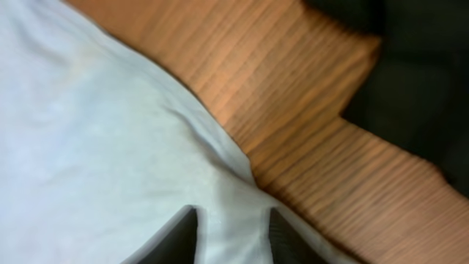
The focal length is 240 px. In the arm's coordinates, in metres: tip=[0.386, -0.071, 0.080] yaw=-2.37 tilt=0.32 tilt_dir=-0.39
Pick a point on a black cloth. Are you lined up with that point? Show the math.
Black cloth: at (409, 103)
Going straight down, the gripper lands at: (247, 162)
Error right in the image ≈ 0.103 m
Error up in the image ≈ 0.045 m
Image right, in the arm's axes = (cos(yaw), sin(yaw)) = (cos(-2.37), sin(-2.37)) = (-0.717, -0.697)
Image up, in the arm's axes = (-sin(yaw), cos(yaw)) = (0.697, -0.717)
Move = error right × image right + error up × image up = 0.103 × (-0.717, -0.697) + 0.045 × (0.697, -0.717) = (-0.042, -0.104) m
New position = tip + move = (0.386, -0.071) + (-0.042, -0.104) = (0.344, -0.175) m
Length of the move = √((-0.042)² + (-0.104)²) = 0.112 m
Lined up (within 0.02 m)? 0.112 ≥ 0.02, so no
